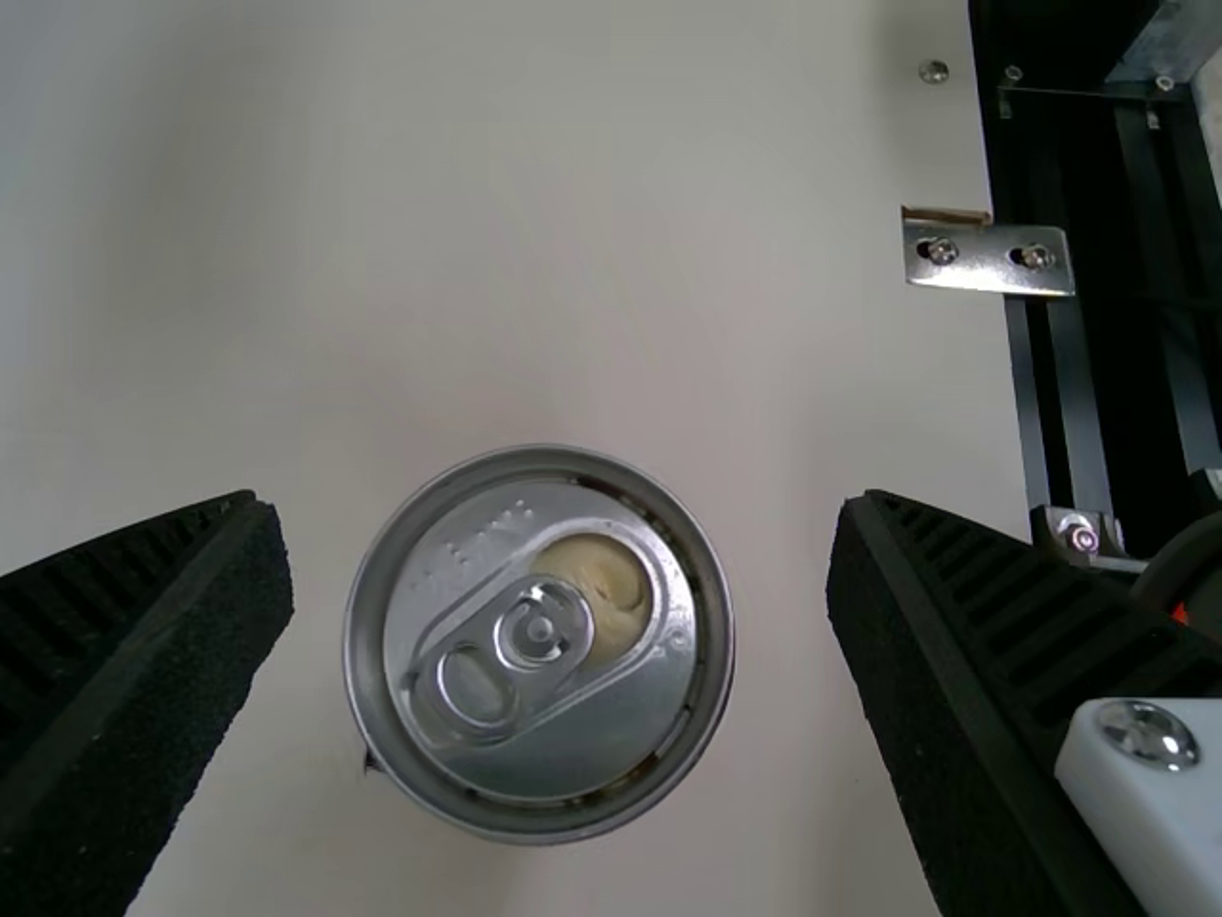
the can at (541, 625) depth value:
24.8 cm
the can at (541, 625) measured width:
13.2 cm
